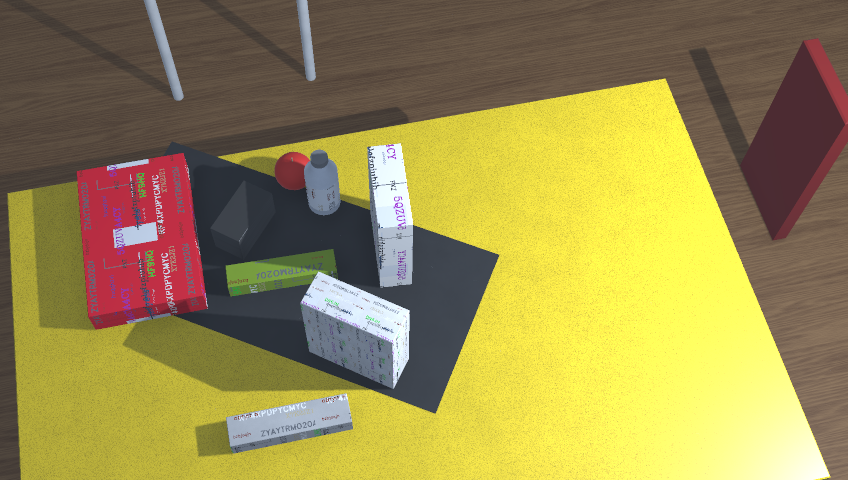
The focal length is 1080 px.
Less than 10 ft between the lens and the box located at (279, 272)? Yes.
The bottle located at (322, 183) is it farther from camera than pixel (454, 80)? No.
Estimate the camera's range to pixel (585, 2). Around 10.7 ft.
What distance separates pixel (708, 429) from the camera? Around 5.8 ft.
